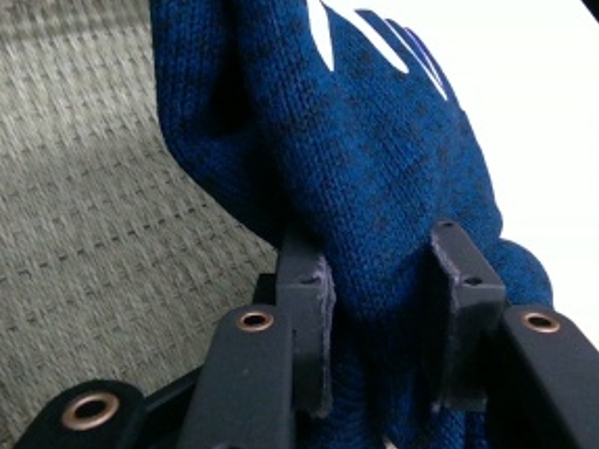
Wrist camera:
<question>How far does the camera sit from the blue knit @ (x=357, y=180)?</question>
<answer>Around 89 millimeters</answer>
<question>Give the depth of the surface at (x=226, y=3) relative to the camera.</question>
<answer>Around 90 millimeters</answer>
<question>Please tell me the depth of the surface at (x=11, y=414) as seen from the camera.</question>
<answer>Around 248 millimeters</answer>
